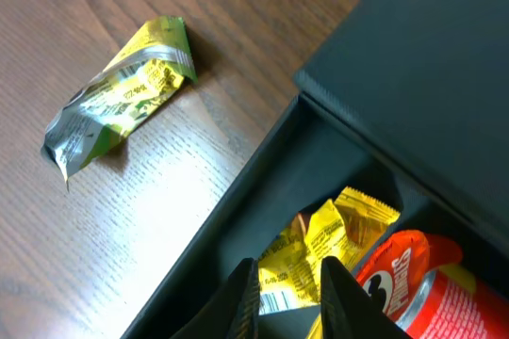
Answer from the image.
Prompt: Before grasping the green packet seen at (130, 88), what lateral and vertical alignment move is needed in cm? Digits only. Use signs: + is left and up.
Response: +8.6, +4.1

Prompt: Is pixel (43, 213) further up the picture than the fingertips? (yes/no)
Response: Yes.

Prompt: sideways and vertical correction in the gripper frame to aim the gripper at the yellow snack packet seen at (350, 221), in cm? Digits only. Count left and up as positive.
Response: -3.3, -2.1

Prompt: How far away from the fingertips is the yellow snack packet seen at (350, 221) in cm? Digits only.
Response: 7.3

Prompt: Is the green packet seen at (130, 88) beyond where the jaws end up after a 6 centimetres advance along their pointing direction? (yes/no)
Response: Yes.

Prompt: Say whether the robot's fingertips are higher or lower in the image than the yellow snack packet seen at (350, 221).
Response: Lower.

